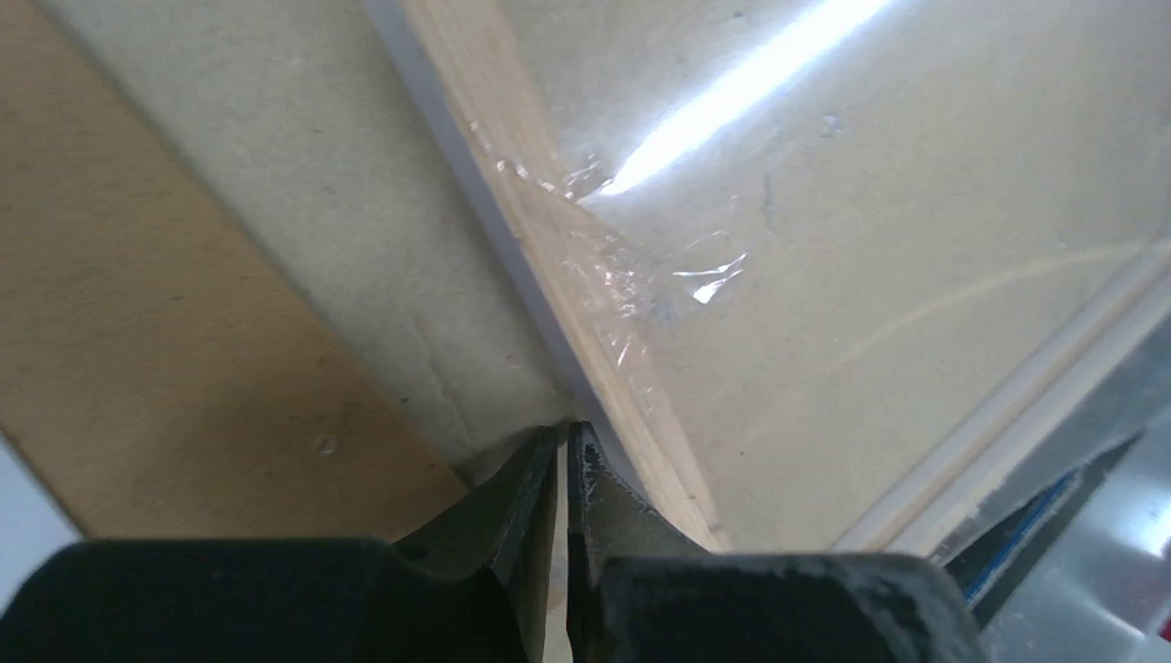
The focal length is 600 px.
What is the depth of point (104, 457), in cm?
9.9
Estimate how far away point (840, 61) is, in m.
0.156
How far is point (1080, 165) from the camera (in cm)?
23.9
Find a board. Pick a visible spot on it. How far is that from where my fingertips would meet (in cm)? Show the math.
Where the fingertips would meet: pixel (563, 438), depth ≈ 14.8 cm
Board: pixel (200, 424), depth ≈ 10.6 cm
Ahead = object depth - fingertip depth = 10.6 - 14.8 = -4.2 cm
Right of the fingertips ≈ -6.3 cm
Down from the fingertips ≈ -0.9 cm
Distance = √(ahead² + right² + down²) = √((-4.2)² + (-6.3)² + (-0.9)²) = 7.6 cm
